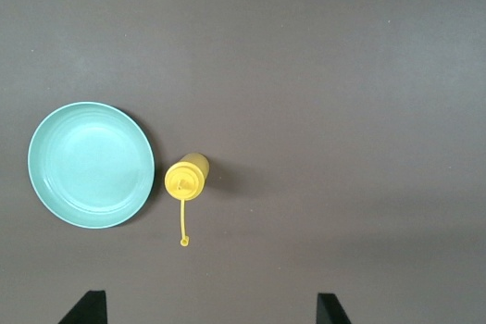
Does the mint-green plate seen at (91, 158) measure less than 40 cm from side to side? Answer: yes
Camera-wise, the yellow squeeze bottle seen at (185, 178) or the mint-green plate seen at (91, 158), which is closer? Answer: the yellow squeeze bottle
